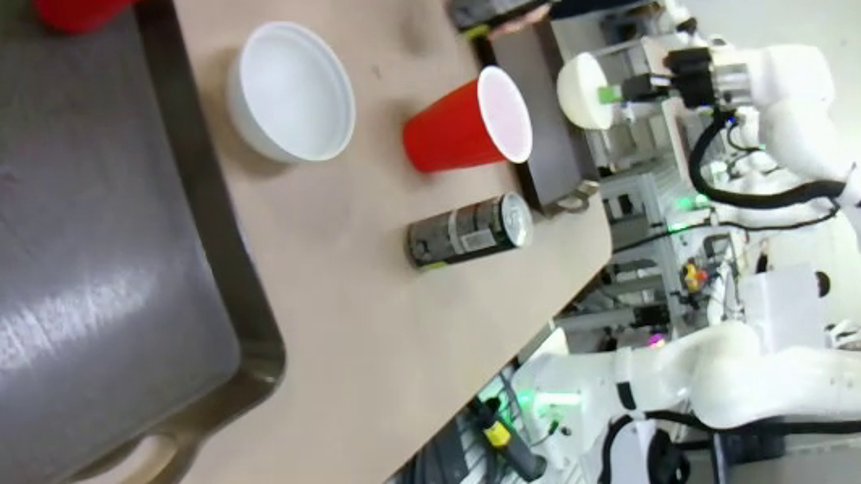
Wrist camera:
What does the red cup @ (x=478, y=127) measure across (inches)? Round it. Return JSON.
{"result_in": 3}
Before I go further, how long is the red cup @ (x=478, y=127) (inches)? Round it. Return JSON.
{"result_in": 5}
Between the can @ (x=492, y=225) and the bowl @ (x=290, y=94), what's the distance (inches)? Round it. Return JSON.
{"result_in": 8}
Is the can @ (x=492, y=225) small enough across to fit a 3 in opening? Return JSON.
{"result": true}
